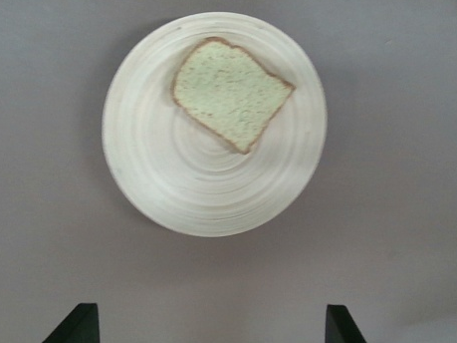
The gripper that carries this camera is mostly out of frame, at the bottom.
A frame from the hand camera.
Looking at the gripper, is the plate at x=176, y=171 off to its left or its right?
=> left
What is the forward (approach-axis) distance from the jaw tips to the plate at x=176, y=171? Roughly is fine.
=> 0.38 meters
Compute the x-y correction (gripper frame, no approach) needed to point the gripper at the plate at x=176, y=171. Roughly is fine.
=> left by 0.07 meters / up by 0.04 meters
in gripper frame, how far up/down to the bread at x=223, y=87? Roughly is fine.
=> up by 0.15 meters
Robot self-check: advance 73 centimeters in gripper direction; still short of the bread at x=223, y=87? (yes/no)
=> no
